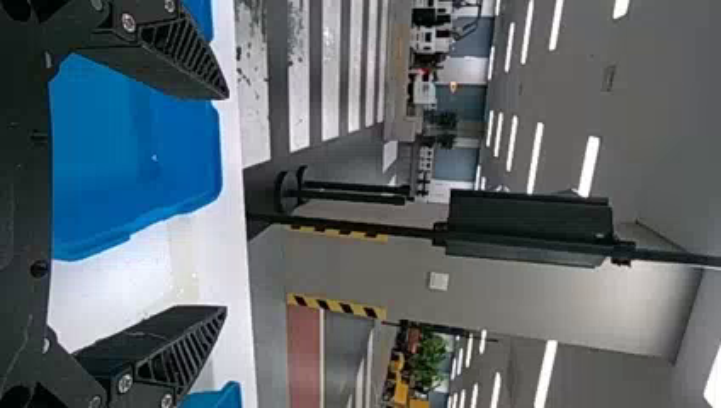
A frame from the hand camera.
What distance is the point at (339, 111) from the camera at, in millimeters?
3893 mm.
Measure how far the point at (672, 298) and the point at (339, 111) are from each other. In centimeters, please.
312.6 cm.
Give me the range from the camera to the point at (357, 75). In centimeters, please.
447.5 cm.
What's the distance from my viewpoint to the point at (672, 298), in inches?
88.7 in.
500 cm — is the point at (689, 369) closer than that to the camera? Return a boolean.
True
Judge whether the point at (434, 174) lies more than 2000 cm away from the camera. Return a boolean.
False
